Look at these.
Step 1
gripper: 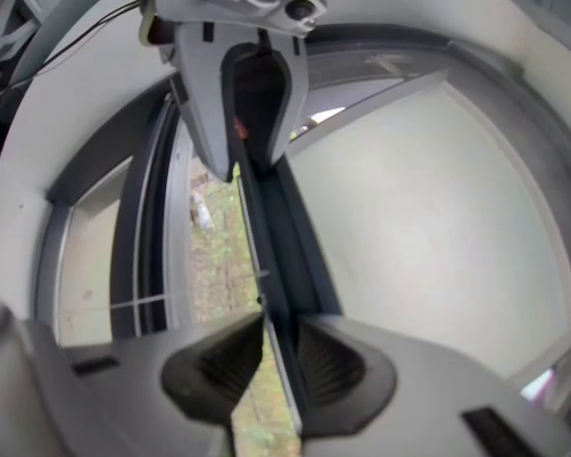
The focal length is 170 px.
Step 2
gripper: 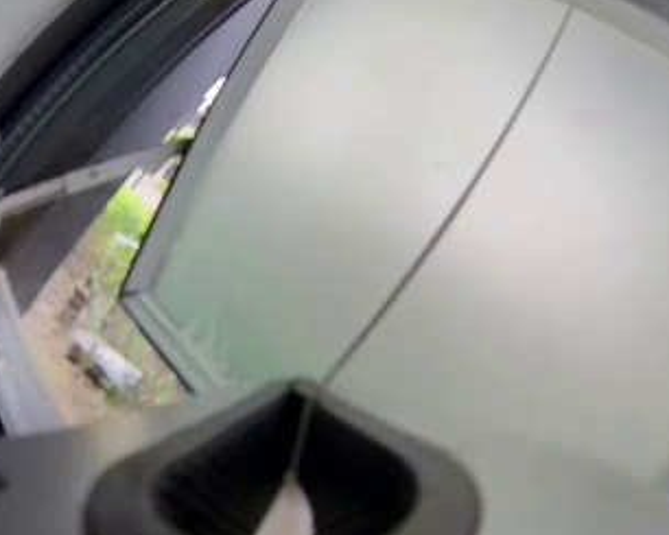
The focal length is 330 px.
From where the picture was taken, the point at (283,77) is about 44.5 centimeters away.
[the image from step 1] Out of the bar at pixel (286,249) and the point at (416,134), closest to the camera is the bar at pixel (286,249).
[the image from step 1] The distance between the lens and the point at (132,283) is 12.9 centimeters.
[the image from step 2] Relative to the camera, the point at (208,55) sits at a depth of 42.0 centimeters.
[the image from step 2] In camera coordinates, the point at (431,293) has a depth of 38.1 centimeters.
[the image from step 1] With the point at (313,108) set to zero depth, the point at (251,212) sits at -32.1 centimeters.
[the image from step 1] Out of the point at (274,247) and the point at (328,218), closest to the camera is the point at (274,247).
